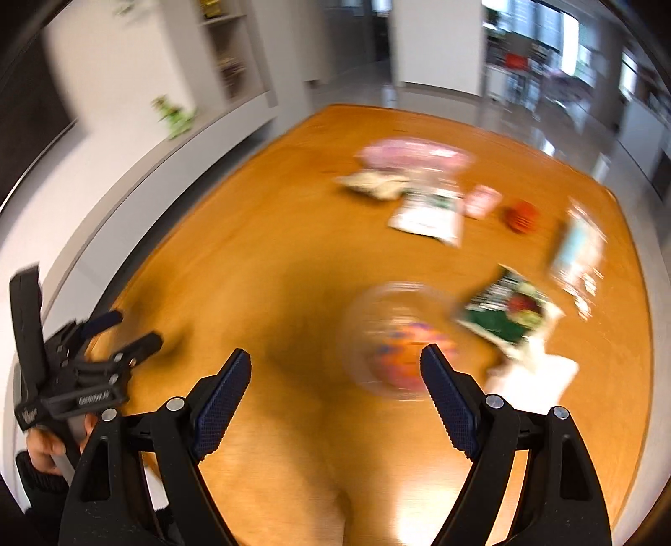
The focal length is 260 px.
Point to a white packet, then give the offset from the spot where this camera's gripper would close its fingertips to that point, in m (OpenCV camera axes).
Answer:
(432, 214), offset (0.102, -0.110, 0.127)

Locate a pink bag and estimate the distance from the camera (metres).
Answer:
(413,153), 0.266 metres

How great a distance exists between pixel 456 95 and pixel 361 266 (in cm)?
229.2

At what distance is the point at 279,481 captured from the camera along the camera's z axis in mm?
155

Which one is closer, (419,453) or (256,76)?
(419,453)

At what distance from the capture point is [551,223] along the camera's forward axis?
247mm

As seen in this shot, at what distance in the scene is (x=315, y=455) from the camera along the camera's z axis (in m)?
0.165

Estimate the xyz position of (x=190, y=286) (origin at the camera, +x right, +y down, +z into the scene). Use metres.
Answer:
(-0.170, 0.004, 0.267)

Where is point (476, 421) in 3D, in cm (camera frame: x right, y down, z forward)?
(4.4, 4.3, 6.4)

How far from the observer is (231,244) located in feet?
0.957

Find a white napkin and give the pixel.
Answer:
(537, 374)

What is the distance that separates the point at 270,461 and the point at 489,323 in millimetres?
210

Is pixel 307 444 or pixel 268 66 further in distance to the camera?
pixel 268 66

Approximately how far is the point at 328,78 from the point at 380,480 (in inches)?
117.07

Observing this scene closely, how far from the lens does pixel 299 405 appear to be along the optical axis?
188 mm

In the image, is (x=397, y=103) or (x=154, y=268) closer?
(x=154, y=268)

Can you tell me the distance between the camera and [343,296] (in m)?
0.234

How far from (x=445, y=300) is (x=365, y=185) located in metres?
0.152

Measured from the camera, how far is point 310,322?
225 millimetres

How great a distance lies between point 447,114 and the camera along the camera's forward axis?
1351 mm
